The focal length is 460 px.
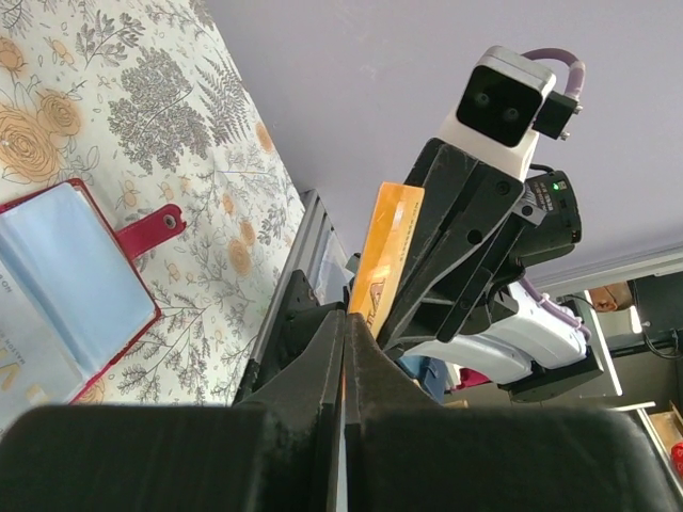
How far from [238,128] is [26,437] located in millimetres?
544

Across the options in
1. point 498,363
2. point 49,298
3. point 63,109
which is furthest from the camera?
point 498,363

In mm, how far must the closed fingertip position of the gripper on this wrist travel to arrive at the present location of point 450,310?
128

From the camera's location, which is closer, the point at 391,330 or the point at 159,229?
the point at 391,330

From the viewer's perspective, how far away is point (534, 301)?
1.516ft

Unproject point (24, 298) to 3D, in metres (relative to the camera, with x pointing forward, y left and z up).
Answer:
(0.222, 0.152, -0.020)

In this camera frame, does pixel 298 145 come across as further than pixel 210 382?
Yes

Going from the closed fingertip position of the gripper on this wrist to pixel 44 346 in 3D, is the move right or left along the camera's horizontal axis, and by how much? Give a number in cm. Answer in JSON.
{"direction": "left", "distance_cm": 14.7}

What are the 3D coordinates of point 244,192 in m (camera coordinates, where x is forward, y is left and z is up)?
(0.510, 0.106, 0.070)

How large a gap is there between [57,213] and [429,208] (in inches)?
7.89

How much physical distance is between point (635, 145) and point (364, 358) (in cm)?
72.8

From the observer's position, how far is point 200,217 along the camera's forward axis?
0.41 metres

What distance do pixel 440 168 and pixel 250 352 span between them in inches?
10.31

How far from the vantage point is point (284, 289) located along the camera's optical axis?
0.53 meters

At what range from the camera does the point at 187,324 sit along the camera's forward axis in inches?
13.81

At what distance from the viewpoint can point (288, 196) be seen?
0.63 m

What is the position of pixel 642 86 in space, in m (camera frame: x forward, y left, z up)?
(0.613, -0.412, 0.231)

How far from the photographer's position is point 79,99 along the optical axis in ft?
1.02

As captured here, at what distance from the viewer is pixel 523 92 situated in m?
0.24

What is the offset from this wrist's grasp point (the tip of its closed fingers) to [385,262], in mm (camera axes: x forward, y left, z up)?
(13, -14, 18)

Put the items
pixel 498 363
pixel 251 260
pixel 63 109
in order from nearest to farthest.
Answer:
pixel 63 109 → pixel 251 260 → pixel 498 363

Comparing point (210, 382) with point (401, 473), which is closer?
point (401, 473)

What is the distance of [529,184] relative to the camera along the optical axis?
1.066ft

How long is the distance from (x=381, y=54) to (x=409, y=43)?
0.130ft

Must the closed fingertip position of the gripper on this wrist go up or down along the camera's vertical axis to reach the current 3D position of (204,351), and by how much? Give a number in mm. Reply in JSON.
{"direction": "down", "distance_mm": 55}

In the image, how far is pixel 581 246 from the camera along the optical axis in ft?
2.51

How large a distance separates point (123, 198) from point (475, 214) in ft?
0.79
